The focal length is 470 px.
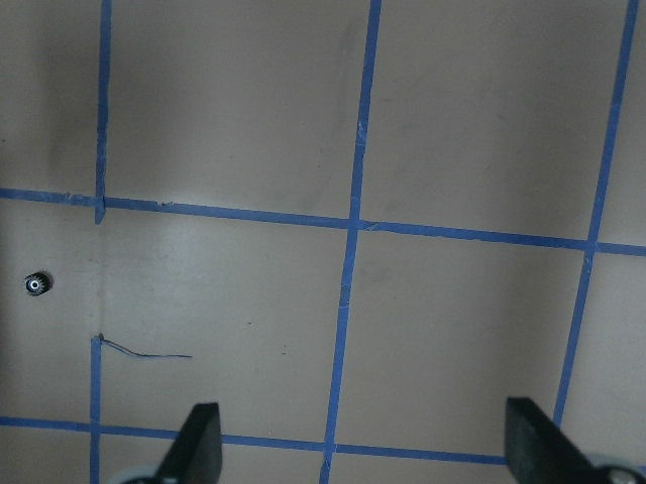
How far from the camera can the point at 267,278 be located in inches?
18.36

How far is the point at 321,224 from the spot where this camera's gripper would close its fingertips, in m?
0.308

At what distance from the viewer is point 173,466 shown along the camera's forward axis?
111 millimetres

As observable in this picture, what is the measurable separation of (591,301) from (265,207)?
1.125 ft

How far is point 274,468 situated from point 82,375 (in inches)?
8.78

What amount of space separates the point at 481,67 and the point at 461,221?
0.145 meters

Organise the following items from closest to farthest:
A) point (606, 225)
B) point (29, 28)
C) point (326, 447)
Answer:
point (29, 28) → point (606, 225) → point (326, 447)

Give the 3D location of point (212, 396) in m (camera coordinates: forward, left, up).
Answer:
(0.487, 0.116, -0.159)

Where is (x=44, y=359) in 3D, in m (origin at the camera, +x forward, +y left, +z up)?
(0.477, 0.285, -0.118)

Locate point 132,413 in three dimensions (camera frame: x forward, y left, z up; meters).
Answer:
(0.489, 0.200, -0.178)

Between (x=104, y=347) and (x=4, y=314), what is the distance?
0.340ft

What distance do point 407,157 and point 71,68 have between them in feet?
1.057

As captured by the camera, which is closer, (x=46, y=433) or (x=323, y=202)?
(x=323, y=202)

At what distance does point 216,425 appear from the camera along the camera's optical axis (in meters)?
0.142

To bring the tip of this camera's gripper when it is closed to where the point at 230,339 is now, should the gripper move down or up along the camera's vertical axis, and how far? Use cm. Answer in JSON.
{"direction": "down", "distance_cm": 4.0}

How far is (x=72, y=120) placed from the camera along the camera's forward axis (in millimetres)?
437

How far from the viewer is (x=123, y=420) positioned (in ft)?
1.608

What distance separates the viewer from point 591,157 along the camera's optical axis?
1.477 ft

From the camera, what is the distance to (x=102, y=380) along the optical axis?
482mm

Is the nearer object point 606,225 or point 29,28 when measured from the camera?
point 29,28

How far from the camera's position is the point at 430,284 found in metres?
0.470

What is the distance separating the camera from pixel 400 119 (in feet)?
1.447

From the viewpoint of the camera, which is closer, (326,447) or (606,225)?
(606,225)

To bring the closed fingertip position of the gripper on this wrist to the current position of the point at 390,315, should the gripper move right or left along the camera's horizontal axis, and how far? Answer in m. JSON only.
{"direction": "right", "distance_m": 0.055}

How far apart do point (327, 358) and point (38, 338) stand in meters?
0.293

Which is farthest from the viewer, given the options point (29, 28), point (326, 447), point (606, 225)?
point (326, 447)

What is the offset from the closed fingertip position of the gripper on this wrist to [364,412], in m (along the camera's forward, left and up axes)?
(0.333, -0.031, -0.120)
